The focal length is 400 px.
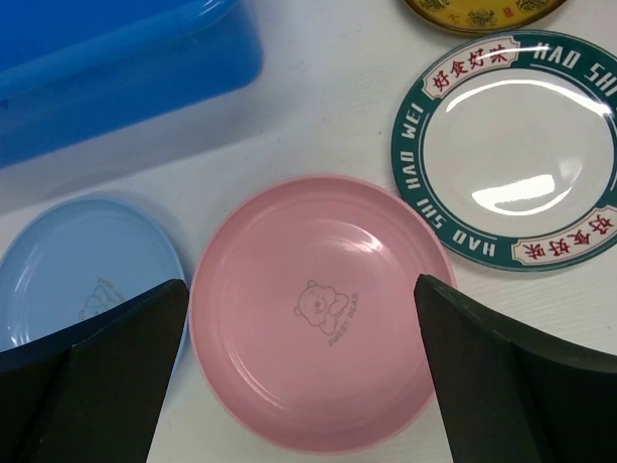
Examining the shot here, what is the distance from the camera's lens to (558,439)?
0.063 meters

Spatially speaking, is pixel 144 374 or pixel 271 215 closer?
pixel 144 374

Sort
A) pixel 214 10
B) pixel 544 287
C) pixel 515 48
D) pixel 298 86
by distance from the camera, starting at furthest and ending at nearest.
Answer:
pixel 298 86 > pixel 515 48 > pixel 544 287 > pixel 214 10

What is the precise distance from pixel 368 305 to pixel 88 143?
309 mm

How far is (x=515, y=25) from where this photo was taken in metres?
0.304

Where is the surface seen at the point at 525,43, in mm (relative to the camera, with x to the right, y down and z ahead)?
(167, -144, 300)

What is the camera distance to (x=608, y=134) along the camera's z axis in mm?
284

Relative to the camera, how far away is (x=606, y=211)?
27.2cm

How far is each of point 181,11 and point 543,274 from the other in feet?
0.966

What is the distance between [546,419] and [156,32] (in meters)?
0.260

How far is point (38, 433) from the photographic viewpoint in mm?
70

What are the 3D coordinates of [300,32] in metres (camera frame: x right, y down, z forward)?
(-0.007, -0.178, 0.357)

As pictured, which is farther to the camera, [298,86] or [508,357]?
[298,86]

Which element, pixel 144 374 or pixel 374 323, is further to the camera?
pixel 374 323

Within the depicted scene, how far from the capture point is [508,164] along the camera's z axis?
296 mm

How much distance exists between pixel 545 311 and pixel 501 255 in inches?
1.94

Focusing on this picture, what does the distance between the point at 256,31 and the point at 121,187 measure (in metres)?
0.186

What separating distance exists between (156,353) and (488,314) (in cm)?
9.6

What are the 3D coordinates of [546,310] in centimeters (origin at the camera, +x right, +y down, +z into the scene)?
(16.8, 5.6, 27.6)

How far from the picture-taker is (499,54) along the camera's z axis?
30.6cm

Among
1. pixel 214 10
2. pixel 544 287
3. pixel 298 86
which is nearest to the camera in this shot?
pixel 214 10

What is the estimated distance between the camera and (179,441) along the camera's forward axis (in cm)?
31.9

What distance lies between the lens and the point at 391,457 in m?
0.283
